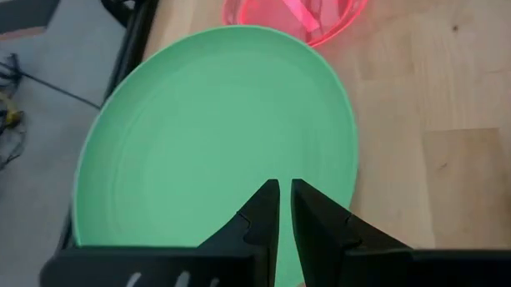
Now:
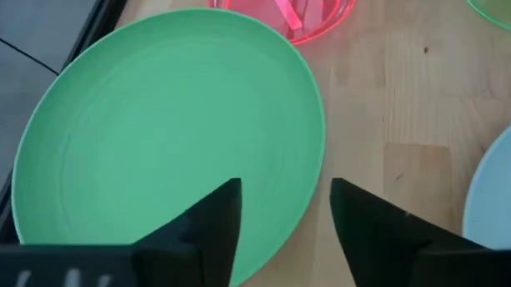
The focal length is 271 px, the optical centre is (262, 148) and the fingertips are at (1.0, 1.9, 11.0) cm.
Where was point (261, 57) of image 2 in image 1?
[282, 64]
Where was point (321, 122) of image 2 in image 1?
[351, 119]
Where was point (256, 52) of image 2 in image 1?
[277, 61]
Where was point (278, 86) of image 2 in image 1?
[302, 90]
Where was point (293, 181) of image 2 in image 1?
[330, 181]
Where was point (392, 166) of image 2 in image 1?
[434, 155]
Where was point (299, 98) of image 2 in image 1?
[326, 99]
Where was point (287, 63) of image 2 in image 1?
[309, 66]
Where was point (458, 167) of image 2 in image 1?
out of view
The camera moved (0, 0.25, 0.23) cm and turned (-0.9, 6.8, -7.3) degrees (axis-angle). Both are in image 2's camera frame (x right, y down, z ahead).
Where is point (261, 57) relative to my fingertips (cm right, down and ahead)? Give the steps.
In image 1: (282, 64)
Lens distortion: small
Corrected for the turn = (282, 64) rotated by (0.9, -6.8, 7.3) degrees = (261, 61)
Shift in y = 61 - 57 = 4 px, too small to triangulate
Depth ≈ 23.5 cm
Right of the camera = (x - centre x) * depth / focal length = (261 - 262) * 23.5 / 271 = -0.1 cm
Down from the camera = (y - centre y) * depth / focal length = (57 - 148) * 23.5 / 271 = -7.9 cm
From the fingertips = (right, down, depth) - fingertips = (-0.1, -7.9, 23.5) - (1.0, 1.9, 11.0) = (-1.1, -9.8, 12.5) cm
Would the fingertips close on that exact spot? no
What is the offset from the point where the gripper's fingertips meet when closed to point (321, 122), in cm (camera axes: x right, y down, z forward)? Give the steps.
In image 1: (351, 119)
Lens distortion: small
Corrected for the turn = (351, 119) rotated by (0.9, -6.8, 7.3) degrees = (320, 125)
Shift in y = 125 - 122 = 3 px, too small to triangulate
Depth ≈ 18.7 cm
Right of the camera = (x - centre x) * depth / focal length = (321 - 262) * 18.7 / 271 = 4.1 cm
Down from the camera = (y - centre y) * depth / focal length = (122 - 148) * 18.7 / 271 = -1.8 cm
From the fingertips = (right, down, depth) - fingertips = (4.1, -1.8, 18.7) - (1.0, 1.9, 11.0) = (3.1, -3.7, 7.7) cm
Would the fingertips close on that exact spot? no
